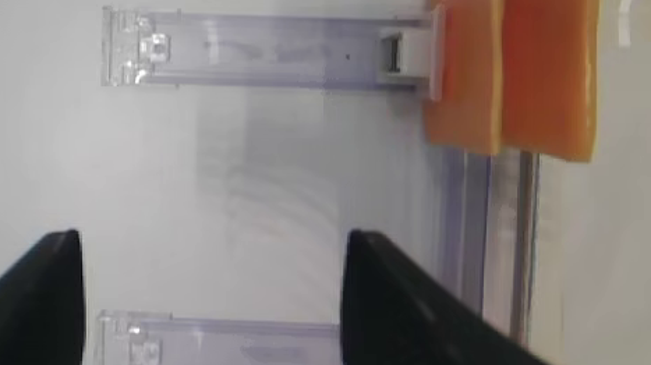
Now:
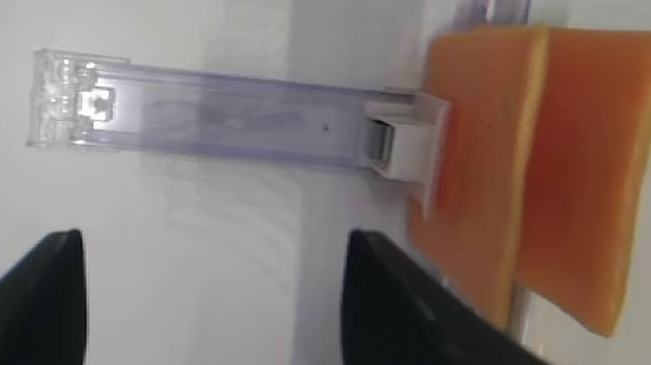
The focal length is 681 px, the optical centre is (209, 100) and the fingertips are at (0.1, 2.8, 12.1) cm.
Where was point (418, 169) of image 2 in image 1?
[424, 65]
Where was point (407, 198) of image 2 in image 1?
[422, 103]
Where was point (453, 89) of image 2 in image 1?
out of view
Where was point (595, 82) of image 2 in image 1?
out of view
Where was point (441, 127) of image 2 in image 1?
[437, 25]
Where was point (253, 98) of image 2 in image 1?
[284, 35]
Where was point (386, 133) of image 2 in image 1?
[397, 44]
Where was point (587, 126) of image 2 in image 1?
[550, 1]
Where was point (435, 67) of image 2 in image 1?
out of view
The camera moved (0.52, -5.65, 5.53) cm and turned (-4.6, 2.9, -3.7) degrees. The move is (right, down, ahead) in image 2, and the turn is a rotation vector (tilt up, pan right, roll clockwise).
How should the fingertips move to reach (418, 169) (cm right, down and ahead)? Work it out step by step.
Same point in image 1: (424, 65)
Lens distortion: small
With the camera's turn undone = (424, 65) rotated by (4.6, -2.9, 3.7) degrees = (391, 24)
Parallax in y = 24 - 169 = -145 px
Pixels from centre = 24 - 100 = -76 px
Depth = (focal length · move down - pixels from centre · move ahead) / parallax = (681 · (-5.65) - (-76) · 5.53) / (-145) = (-3847.65 - (-420.28)) / (-145) = -3427.37 / (-145) = 23.6 cm
Right of the camera = (x - centre x) · depth / focal length = (418 - 209) · 23.6 / 681 = 7.2 cm
Down from the camera = (y - centre y) · depth / focal length = (169 - 100) · 23.6 / 681 = 2.4 cm
Offset = (right, down, depth) - fingertips = (7.2, 2.4, 23.6) - (0.1, 2.8, 12.1) = (7.1, -0.4, 11.5) cm
Would closing now pinch that exact spot? no
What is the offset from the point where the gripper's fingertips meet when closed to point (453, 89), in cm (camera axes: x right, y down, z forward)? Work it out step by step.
Same point in image 1: out of view, so can't triangulate
Estimated depth ≈ 23.5 cm
Right of the camera = (x - centre x) · depth / focal length = (453 - 209) · 23.5 / 681 = 8.4 cm
Down from the camera = (y - centre y) · depth / focal length = (89 - 100) · 23.5 / 681 = -0.4 cm
Offset = (right, down, depth) - fingertips = (8.4, -0.4, 23.5) - (0.1, 2.8, 12.1) = (8.3, -3.2, 11.4) cm
Would closing now pinch that exact spot? no
